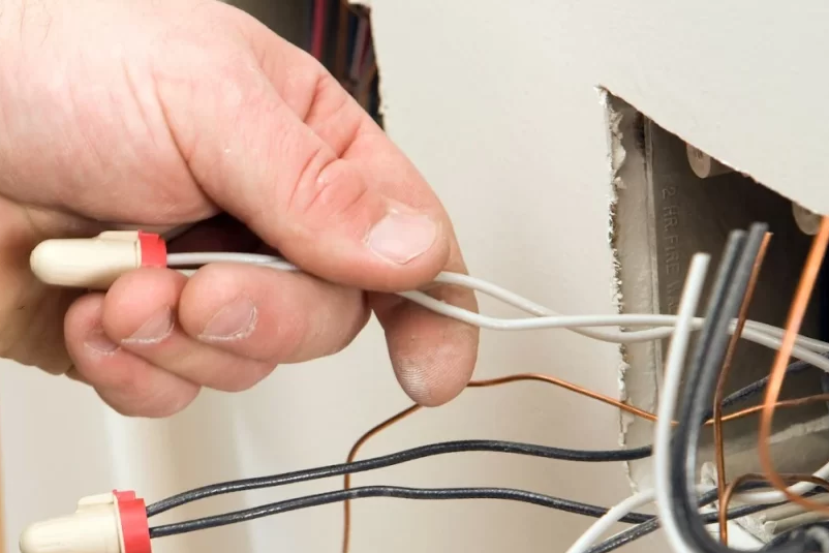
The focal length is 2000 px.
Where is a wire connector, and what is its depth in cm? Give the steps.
Position in the image: (97, 257)
Endpoints: (29, 266), (166, 248)
Size in pixels = sqrt((166 - 29)^2 + (266 - 248)^2) = 138 px
Actual size ≈ 3.0 cm
Distance = focal length * actual size / size in pixels = 2000 * 3.0 / 138 = 43.5 cm
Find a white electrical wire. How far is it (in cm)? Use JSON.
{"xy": [565, 321], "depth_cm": 40.0}
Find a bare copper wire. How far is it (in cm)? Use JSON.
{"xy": [569, 387], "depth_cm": 44.1}
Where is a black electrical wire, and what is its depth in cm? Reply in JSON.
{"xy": [500, 447], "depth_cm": 41.7}
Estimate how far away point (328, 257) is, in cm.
43.0
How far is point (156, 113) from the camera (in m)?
0.45
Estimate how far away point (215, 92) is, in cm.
44.2
